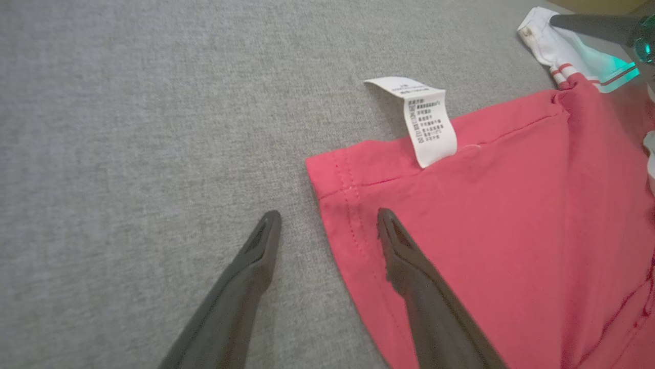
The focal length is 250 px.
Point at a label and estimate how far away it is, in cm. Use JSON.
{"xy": [432, 122], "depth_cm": 11.9}
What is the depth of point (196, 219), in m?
0.092
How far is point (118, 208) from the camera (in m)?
0.085
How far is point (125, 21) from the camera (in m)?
0.106
